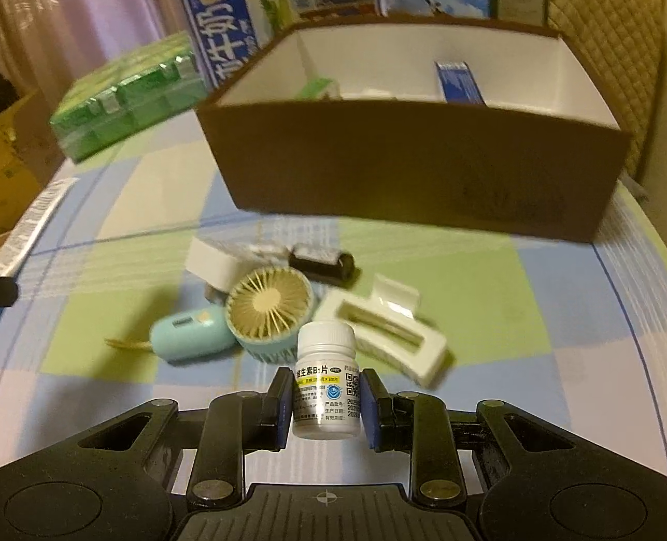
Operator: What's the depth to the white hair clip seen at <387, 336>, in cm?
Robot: The depth is 25.6 centimetres.
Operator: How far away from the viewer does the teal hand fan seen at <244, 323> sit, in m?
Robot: 0.254 metres, roughly.
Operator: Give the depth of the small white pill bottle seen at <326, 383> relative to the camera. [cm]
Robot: Maybe 13.0 centimetres.
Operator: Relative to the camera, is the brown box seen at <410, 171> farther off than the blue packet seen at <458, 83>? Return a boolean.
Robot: false
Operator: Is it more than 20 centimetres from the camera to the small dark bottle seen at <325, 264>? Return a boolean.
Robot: true
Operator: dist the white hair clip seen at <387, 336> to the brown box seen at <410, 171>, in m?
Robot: My estimate is 0.127 metres.
